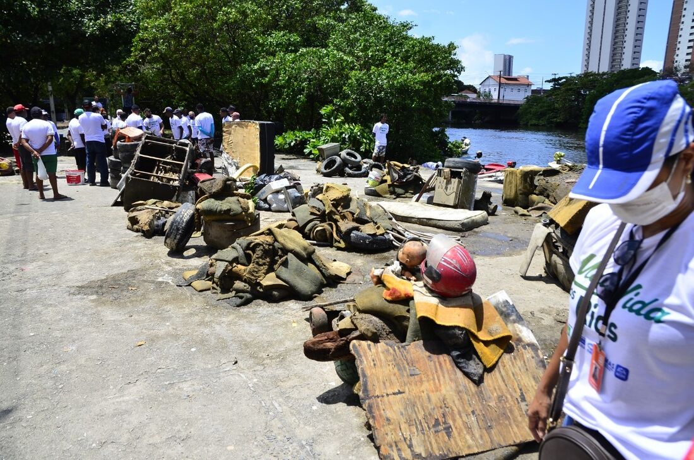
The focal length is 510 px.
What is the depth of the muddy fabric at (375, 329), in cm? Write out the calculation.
Edges: (351, 316), (399, 342)
Real size ≈ 39.8 cm
Apparent size = sqrt((399 - 351)^2 + (342 - 316)^2) = 55 px
Depth = focal length * real size / apparent size = 510 * 39.8 / 55 = 369.1 cm
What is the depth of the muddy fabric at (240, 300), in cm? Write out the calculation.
Edges: (227, 302), (253, 296)
Real size ≈ 28.6 cm
Apparent size = sqrt((253 - 227)^2 + (302 - 296)^2) = 27 px
Depth = focal length * real size / apparent size = 510 * 28.6 / 27 = 540.2 cm
